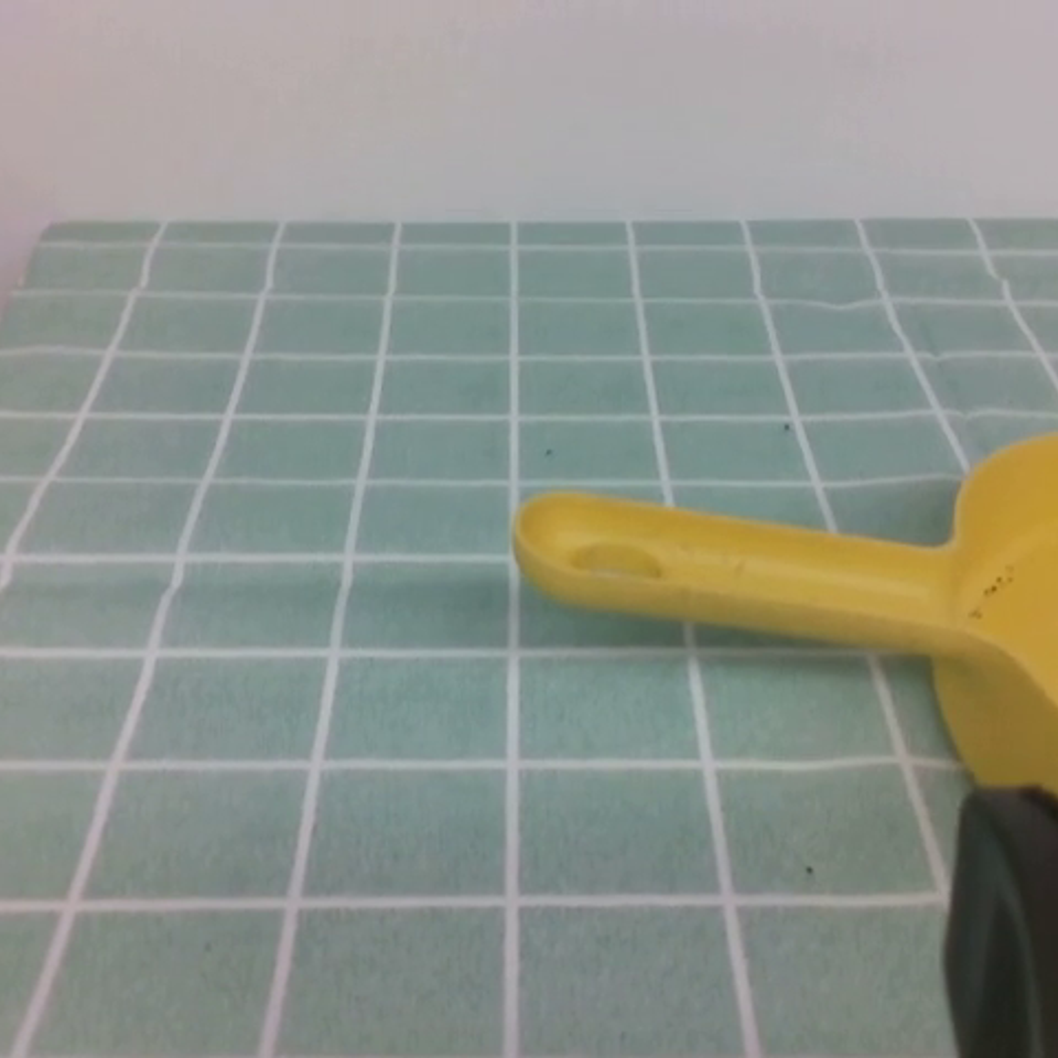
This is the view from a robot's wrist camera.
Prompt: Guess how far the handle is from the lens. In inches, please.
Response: 12.6 inches

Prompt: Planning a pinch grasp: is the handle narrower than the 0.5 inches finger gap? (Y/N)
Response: N

